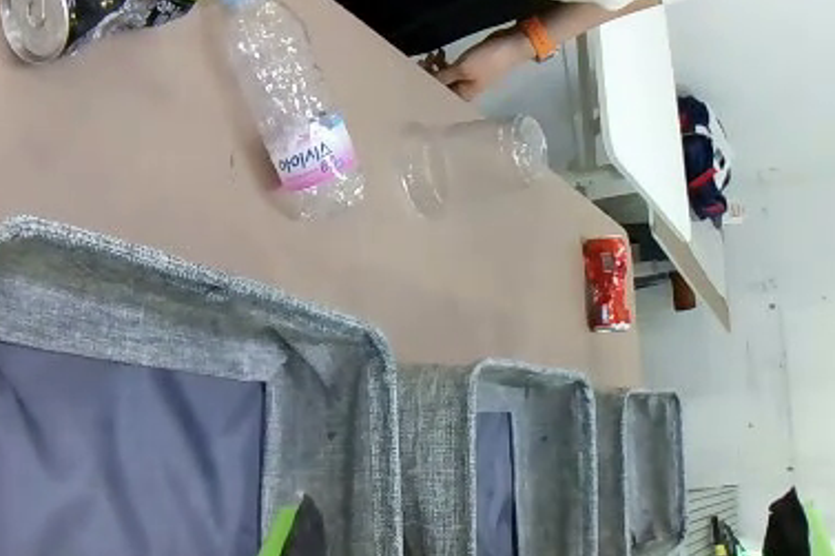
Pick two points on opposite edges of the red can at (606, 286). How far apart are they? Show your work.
Physical size ≈ 12.5 cm
Endpoints: (606, 238), (606, 331)
Size in pixels = 331 − 238 = 93 px
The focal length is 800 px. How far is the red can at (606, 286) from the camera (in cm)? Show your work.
Distance from the camera = focal length × physical size / size in pixels = 800 × 12.5 / 93 = 107.5 cm
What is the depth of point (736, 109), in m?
2.967
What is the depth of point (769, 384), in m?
3.574
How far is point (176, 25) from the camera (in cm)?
43.8
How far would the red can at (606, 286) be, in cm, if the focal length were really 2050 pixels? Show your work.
Distance from the camera = focal length × physical size / size in pixels = 2050 × 12.5 / 93 = 275.5 cm
